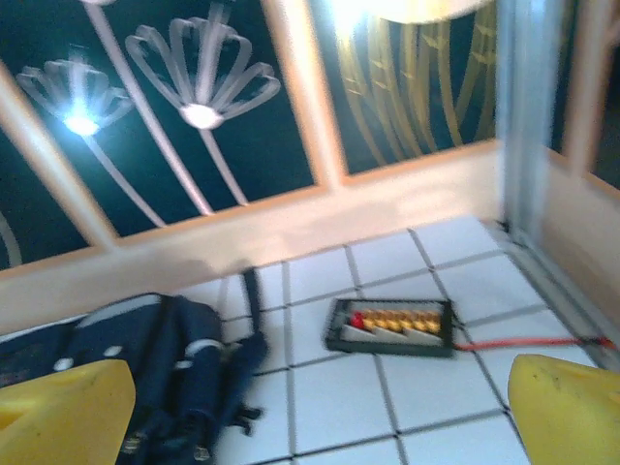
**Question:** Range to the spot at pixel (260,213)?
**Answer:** about 22.0 inches

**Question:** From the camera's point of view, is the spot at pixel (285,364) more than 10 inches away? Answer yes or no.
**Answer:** yes

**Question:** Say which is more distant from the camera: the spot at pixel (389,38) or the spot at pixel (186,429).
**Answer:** the spot at pixel (389,38)

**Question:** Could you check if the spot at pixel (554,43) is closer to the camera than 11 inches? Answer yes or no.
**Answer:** no

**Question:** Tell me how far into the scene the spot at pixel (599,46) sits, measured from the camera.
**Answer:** about 14.0 inches

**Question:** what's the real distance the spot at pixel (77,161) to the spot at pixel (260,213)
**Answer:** about 9.8 inches

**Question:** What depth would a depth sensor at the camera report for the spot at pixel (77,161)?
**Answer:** about 19.7 inches

